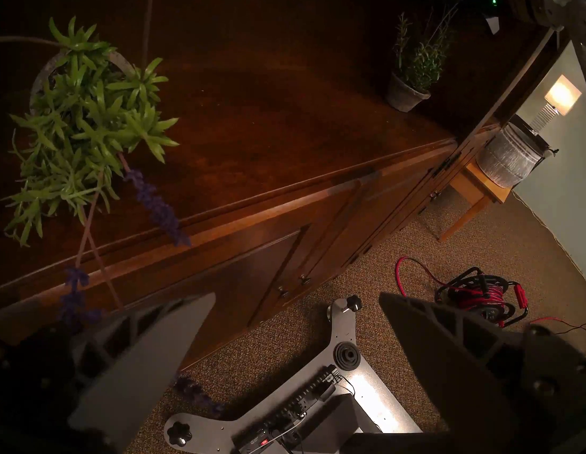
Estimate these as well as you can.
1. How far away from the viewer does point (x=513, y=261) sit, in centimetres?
I'd estimate 175.1 centimetres.
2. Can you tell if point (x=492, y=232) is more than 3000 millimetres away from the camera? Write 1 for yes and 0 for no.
0
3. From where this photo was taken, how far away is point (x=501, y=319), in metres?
Approximately 1.099 metres.
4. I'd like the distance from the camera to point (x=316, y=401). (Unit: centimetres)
It's about 71.9 centimetres away.
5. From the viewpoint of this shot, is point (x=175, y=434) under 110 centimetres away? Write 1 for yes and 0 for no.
1
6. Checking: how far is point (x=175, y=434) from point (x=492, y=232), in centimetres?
Somewhere around 234.7 centimetres.
